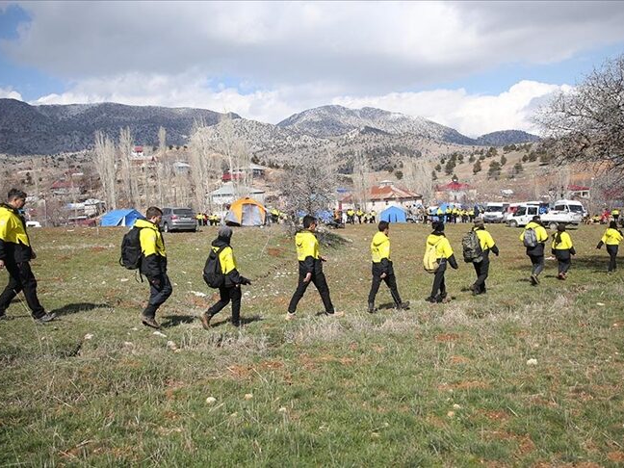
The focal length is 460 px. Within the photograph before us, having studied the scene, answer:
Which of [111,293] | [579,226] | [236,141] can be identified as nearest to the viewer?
[111,293]

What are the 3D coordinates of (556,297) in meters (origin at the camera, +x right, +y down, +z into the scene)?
(6.26, 1.62, 11.60)

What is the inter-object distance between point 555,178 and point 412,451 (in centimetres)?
8168

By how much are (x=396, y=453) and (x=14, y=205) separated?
7.96m

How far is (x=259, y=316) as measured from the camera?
1084 centimetres

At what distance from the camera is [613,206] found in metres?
51.6

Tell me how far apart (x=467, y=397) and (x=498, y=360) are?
1.50 m

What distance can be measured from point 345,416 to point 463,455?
4.26 ft

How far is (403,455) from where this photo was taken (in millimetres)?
4097

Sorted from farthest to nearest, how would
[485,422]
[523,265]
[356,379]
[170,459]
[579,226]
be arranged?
1. [579,226]
2. [523,265]
3. [356,379]
4. [485,422]
5. [170,459]

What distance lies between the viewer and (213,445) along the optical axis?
14.3 feet

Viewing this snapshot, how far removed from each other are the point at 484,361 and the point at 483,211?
5128 centimetres

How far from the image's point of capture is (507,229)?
41462mm

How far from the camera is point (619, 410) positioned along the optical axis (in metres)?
4.89

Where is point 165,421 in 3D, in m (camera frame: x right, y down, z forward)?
(-1.53, 1.96, 4.89)

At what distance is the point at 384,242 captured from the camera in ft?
34.8

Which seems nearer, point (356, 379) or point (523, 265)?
point (356, 379)

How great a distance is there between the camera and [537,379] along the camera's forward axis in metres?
5.82

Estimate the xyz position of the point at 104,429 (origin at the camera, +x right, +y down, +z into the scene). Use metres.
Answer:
(-2.05, 1.93, 4.64)

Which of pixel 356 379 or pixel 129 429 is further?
pixel 356 379

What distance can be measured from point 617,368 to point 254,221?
40988 millimetres

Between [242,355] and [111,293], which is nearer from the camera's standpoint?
[242,355]

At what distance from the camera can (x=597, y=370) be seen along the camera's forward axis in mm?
6172
